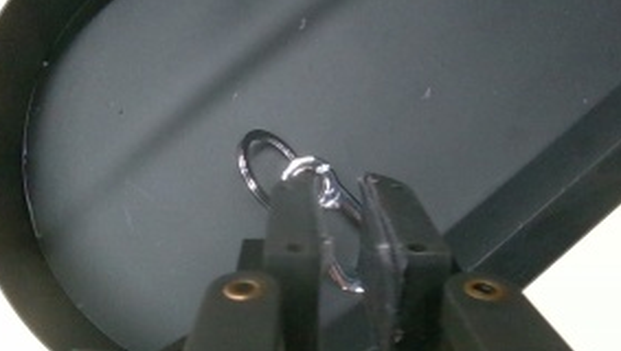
**How far is the point at (161, 145) from where the picture was taken (cm)? No need to be exact.**
15 centimeters.

**Locate the clasp with one point.**
(266, 156)

